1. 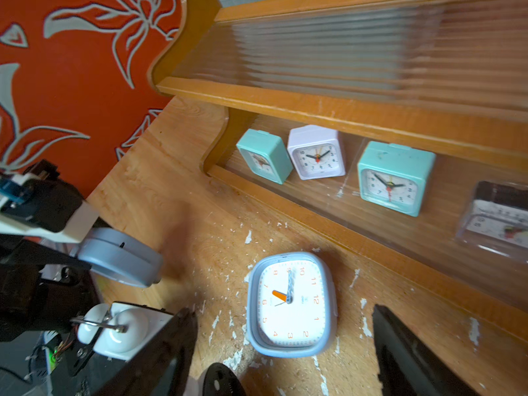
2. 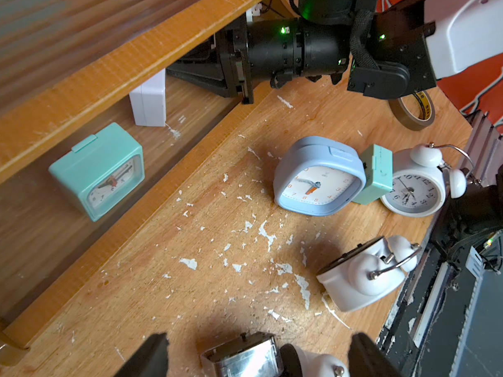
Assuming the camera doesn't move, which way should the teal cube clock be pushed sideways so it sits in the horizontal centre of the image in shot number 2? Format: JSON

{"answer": "right"}

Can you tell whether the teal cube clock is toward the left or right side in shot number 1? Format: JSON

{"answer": "right"}

